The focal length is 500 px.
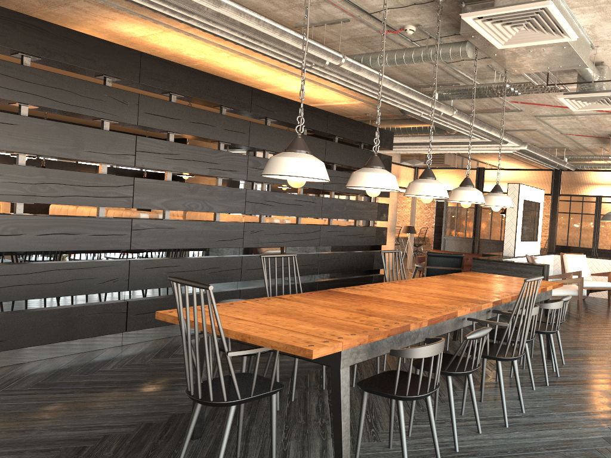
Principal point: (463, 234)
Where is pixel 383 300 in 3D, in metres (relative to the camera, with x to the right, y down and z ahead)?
(-0.56, 0.47, 3.50)

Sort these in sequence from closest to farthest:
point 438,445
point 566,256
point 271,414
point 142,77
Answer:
point 271,414 < point 438,445 < point 142,77 < point 566,256

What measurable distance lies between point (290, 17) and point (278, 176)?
7.69 ft

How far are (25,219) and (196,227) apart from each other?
56.3 inches

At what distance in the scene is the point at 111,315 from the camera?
14.8ft

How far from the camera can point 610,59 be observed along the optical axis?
496 centimetres

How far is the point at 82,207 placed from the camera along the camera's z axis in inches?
216

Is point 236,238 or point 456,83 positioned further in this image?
point 456,83

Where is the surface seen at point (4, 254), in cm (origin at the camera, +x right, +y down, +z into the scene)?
(-356, 16, 386)

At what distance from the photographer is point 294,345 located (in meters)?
2.19

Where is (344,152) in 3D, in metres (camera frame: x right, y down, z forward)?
(-1.69, -1.16, 7.06)

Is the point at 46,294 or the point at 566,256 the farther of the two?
the point at 566,256

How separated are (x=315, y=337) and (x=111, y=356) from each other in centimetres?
312

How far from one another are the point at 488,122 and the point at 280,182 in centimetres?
382

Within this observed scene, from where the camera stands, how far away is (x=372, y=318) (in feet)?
9.39

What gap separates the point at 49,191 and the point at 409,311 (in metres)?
3.25

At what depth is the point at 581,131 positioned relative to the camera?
8.72 meters

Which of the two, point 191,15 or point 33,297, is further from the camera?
point 33,297

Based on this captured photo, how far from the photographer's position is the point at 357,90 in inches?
211

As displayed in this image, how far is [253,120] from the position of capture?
7558mm

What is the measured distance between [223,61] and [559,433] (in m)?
5.57

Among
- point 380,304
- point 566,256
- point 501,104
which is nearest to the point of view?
point 380,304

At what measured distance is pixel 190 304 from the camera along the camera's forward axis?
5.18m
